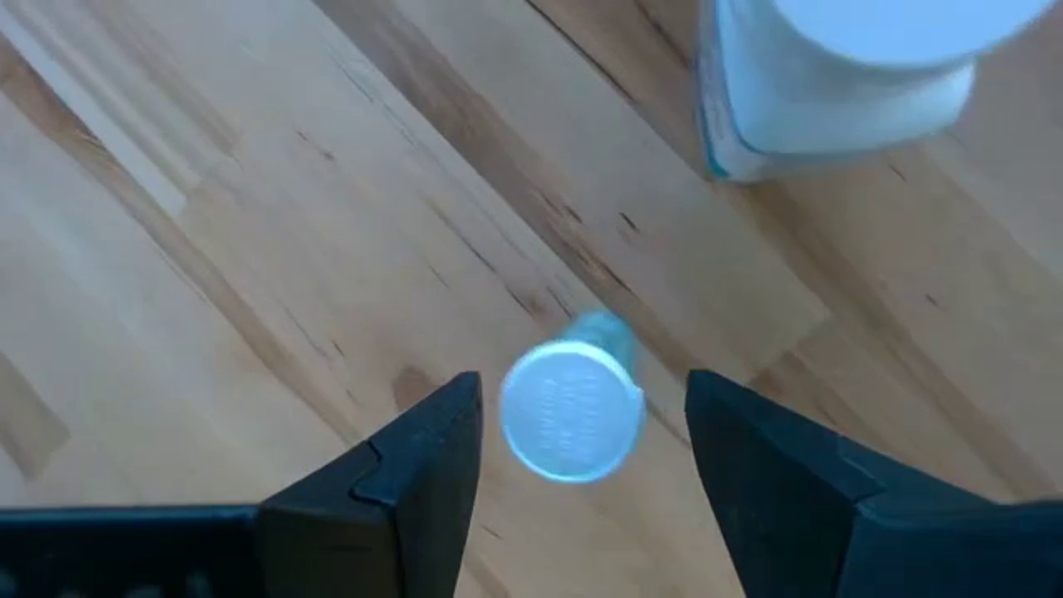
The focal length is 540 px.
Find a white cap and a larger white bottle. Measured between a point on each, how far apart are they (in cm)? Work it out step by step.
White cap: at (572, 412), depth ≈ 10.1 cm
Larger white bottle: at (831, 83), depth ≈ 7.4 cm
Gap across the image ≈ 6.2 cm
Depth gap = 10.1 − 7.4 = 2.7 cm
Total distance = √(gap across the image² + depth gap²) = √(6.2² + 2.7²) = 6.8 cm
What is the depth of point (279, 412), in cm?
18.3
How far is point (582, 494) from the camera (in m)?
0.167
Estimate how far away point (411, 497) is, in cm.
6.1
